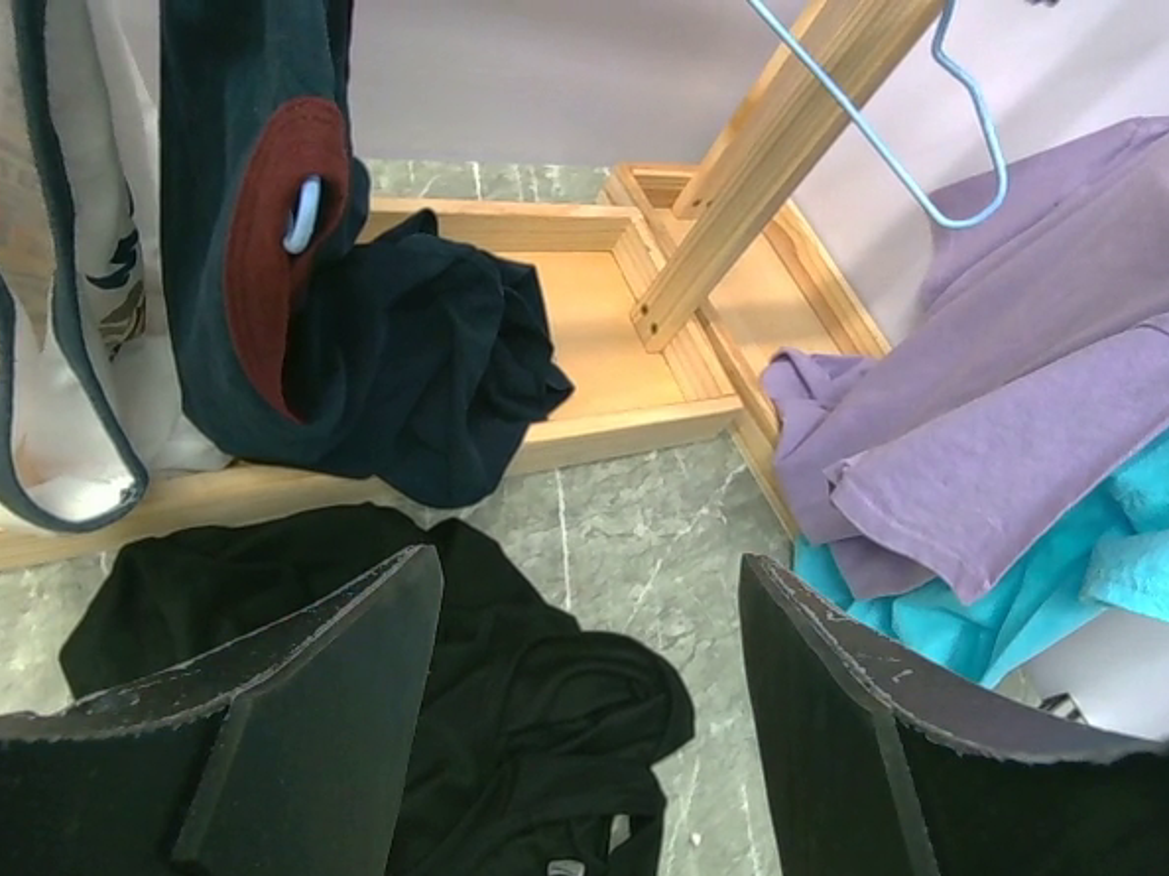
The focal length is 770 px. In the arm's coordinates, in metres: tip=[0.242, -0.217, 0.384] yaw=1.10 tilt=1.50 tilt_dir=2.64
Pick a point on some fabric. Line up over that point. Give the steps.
Fabric: pixel (400, 369)
Where the gripper would land: (302, 849)
Offset right in the picture: about -0.022 m, ignoring height (the point only appears right of the landing spot because of the viewpoint)
Offset up in the picture: about 0.230 m
Picture right, in the arm's axes = (cos(yaw), sin(yaw)) = (cos(1.10), sin(1.10)) = (0.454, 0.891)
Picture up, in the arm's axes = (-sin(yaw), cos(yaw)) = (-0.891, 0.454)
Move = offset right * picture right + offset up * picture up = -0.022 * (0.454, 0.891) + 0.230 * (-0.891, 0.454) = (-0.215, 0.085) m
Goal = tip + move = (0.242, -0.217) + (-0.215, 0.085) = (0.027, -0.132) m
Length of the move = sqrt((-0.215)^2 + 0.085^2) = 0.231 m
Lined up before the move (within 0.02 m)? 0.231 >= 0.02, so no
